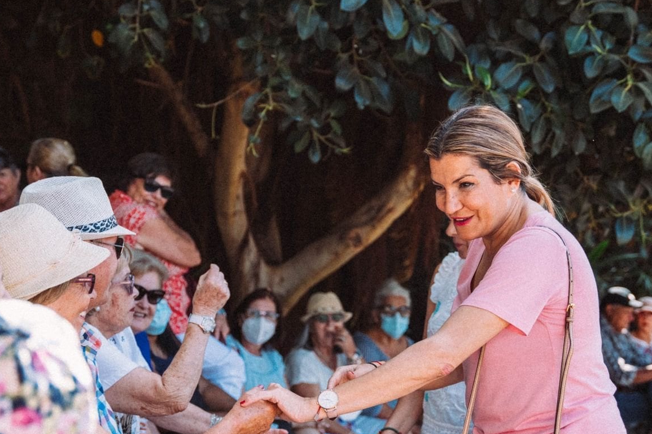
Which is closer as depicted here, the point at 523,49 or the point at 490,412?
the point at 490,412

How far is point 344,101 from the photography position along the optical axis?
5177 millimetres

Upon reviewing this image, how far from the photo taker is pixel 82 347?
2.93 m

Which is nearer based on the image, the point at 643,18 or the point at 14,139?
the point at 643,18

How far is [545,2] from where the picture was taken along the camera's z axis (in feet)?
15.5

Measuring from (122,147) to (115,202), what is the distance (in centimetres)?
260

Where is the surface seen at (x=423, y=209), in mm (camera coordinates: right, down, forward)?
(681, -51, 7321)

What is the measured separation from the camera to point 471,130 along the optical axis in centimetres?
281

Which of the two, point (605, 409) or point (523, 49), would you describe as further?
point (523, 49)

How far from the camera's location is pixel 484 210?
2.83m

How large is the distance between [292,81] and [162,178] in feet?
2.96

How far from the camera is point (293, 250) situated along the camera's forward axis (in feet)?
24.6

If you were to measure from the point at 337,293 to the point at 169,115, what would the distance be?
177cm

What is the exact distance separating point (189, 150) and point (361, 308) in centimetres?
166

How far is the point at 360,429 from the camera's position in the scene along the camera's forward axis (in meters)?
6.25

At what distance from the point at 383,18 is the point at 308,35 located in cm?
34

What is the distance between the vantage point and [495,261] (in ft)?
8.86

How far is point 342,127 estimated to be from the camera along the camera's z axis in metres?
6.85

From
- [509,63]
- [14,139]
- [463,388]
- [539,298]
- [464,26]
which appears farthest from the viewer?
[14,139]

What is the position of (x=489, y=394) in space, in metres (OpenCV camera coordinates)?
(0.44, 0.48, 2.82)

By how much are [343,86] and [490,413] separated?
2233 mm

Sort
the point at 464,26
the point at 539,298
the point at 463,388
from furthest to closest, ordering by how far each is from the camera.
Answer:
the point at 464,26
the point at 463,388
the point at 539,298

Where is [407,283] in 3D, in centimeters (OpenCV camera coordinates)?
(60, 49, 768)
